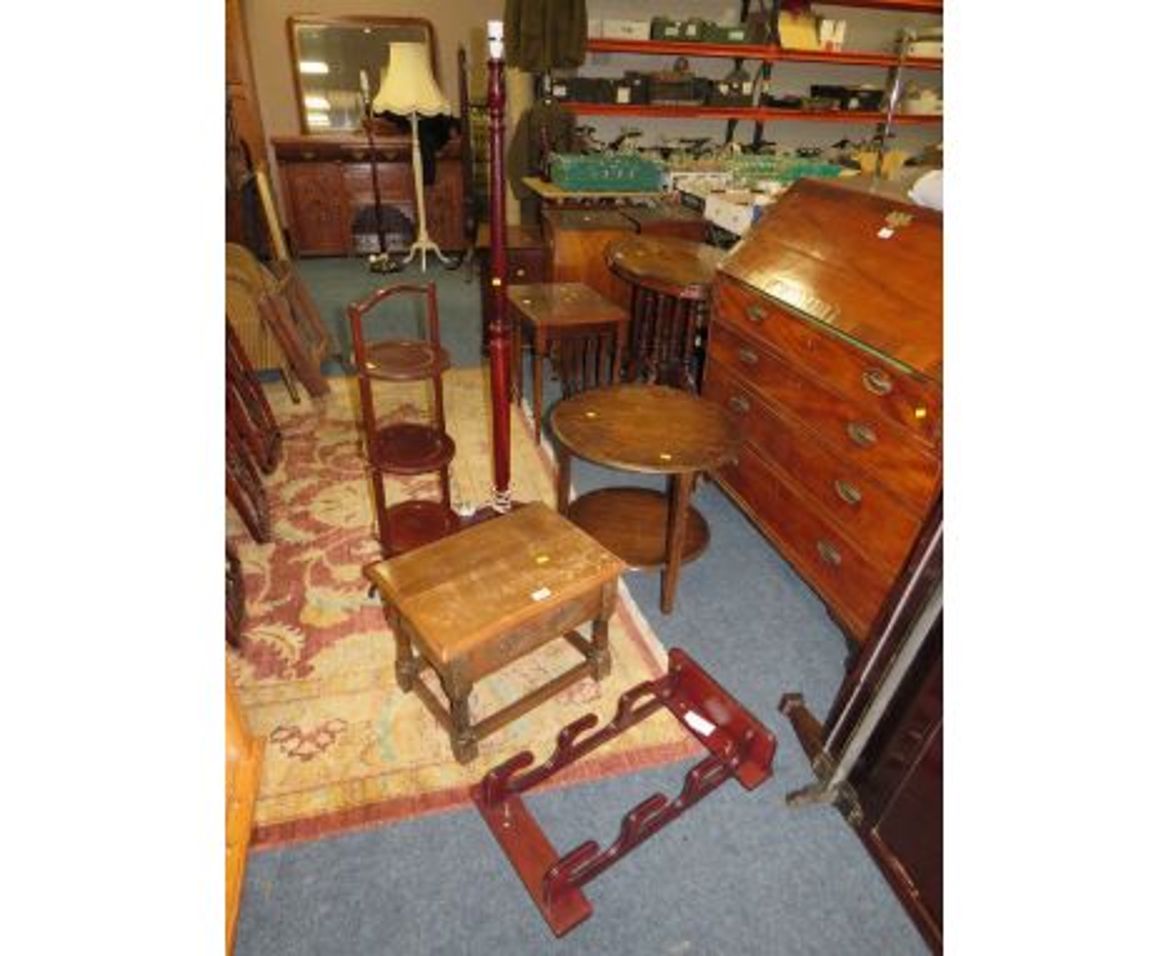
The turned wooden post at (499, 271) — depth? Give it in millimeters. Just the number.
2060

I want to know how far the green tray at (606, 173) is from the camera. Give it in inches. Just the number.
149.4

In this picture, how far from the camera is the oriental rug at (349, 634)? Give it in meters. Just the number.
2.197

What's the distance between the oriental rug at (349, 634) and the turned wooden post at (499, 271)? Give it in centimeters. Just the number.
109.5

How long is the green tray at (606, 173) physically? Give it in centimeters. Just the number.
54.0

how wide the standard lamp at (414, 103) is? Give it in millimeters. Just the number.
429

